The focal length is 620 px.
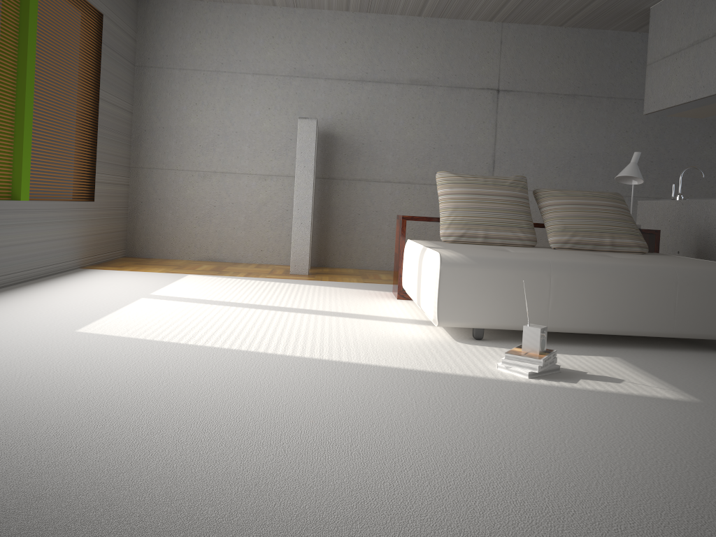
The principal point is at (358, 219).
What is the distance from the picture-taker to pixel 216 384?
2558mm

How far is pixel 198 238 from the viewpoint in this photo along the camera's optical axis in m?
7.54

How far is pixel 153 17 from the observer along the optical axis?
24.5 feet

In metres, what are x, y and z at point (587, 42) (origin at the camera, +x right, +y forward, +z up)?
(2.86, 7.70, 2.20)

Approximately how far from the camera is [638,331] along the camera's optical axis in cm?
372

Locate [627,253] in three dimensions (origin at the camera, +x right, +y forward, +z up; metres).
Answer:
(2.14, 4.90, -0.27)

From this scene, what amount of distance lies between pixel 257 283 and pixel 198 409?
353 centimetres

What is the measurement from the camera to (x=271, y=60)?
7.53 metres

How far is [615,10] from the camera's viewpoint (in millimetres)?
6963

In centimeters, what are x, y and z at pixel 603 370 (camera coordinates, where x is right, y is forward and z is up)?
(127, 319, -78)

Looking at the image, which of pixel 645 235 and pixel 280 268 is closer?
pixel 645 235

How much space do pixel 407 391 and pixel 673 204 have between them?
15.3 feet

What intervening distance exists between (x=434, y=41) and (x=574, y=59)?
177 centimetres

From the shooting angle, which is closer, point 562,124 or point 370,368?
point 370,368

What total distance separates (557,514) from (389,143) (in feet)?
20.5

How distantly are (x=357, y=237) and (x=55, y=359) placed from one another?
5032 millimetres

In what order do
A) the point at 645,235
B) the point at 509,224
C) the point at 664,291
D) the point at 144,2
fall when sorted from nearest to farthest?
the point at 664,291
the point at 509,224
the point at 645,235
the point at 144,2

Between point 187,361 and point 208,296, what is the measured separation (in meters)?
1.97

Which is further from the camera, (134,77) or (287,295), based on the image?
(134,77)

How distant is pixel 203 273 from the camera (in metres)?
6.33

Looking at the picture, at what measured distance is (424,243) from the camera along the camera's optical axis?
466cm

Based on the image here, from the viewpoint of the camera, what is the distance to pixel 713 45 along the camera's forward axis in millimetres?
5636

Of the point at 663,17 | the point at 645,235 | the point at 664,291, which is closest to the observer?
the point at 664,291
